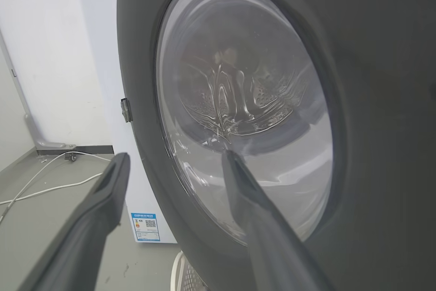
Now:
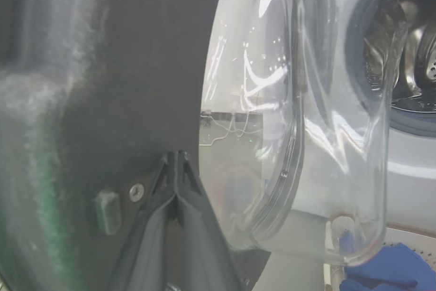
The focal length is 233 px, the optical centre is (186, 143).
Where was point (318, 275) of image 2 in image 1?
out of view
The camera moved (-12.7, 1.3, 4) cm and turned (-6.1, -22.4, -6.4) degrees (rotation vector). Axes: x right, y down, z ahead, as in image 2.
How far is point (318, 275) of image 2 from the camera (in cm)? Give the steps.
Same point in image 1: out of view, so can't triangulate
Estimated depth ≈ 52.1 cm
